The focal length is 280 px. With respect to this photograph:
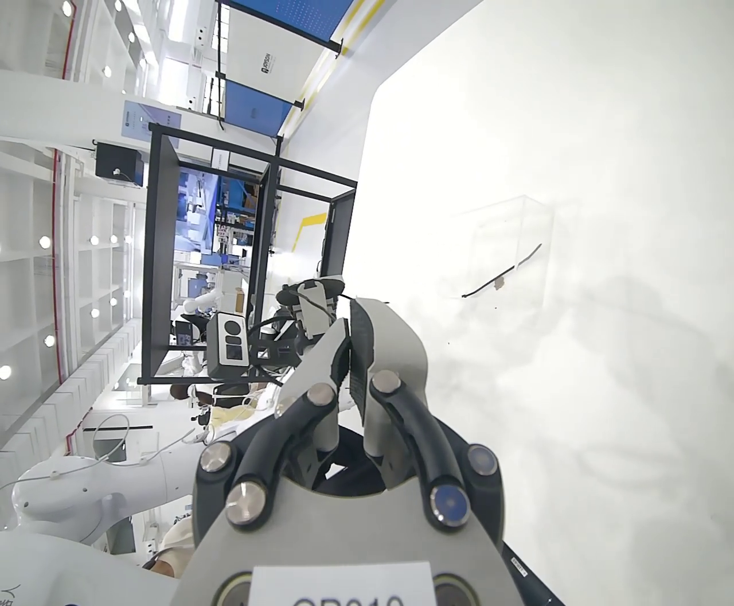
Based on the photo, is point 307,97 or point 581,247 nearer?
point 581,247

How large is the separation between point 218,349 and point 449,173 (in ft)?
1.197

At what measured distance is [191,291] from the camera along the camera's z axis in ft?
13.325

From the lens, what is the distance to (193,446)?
1.624 ft

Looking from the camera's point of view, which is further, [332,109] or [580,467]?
[332,109]

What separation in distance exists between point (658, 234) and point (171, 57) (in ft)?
18.834

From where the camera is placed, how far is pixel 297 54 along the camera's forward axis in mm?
2992

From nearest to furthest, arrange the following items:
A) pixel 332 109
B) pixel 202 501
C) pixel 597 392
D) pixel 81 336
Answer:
pixel 202 501, pixel 597 392, pixel 332 109, pixel 81 336

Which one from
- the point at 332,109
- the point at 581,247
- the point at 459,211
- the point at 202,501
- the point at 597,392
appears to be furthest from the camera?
the point at 332,109

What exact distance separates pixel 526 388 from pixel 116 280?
5730mm

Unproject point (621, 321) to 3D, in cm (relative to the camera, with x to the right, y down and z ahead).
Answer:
(19.8, 2.2, 19.9)

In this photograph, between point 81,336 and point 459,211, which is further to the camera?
point 81,336

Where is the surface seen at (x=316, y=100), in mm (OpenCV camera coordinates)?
(-560, -2411, 3387)

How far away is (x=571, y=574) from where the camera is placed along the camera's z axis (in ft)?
0.653

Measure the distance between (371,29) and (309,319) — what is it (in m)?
2.984

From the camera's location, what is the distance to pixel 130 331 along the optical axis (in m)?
4.281

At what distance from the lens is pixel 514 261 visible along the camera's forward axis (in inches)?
11.20

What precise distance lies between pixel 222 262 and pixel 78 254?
180.6 centimetres

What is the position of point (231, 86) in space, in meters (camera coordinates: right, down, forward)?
(-1.720, -2.732, 3.534)

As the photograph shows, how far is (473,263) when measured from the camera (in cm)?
33.2

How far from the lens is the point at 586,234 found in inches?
8.90

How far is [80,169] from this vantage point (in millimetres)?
3226

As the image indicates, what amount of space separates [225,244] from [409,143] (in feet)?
13.910
